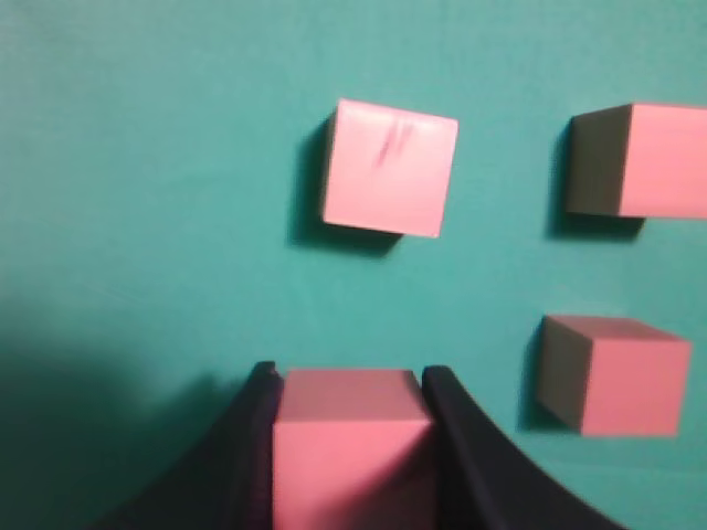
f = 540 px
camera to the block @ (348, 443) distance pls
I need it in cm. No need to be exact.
I'd estimate 9 cm.

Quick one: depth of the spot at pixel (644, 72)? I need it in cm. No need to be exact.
Maybe 16 cm.

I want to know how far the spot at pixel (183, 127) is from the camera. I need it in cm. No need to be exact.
Its depth is about 15 cm.

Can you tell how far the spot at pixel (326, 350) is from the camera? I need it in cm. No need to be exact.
Somewhere near 17 cm.

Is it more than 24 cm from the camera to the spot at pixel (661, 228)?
no

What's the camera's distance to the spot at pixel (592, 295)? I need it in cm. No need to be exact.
Its depth is about 17 cm.

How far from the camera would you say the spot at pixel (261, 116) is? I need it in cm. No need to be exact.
Depth: 15 cm.

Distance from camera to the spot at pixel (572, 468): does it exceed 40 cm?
no

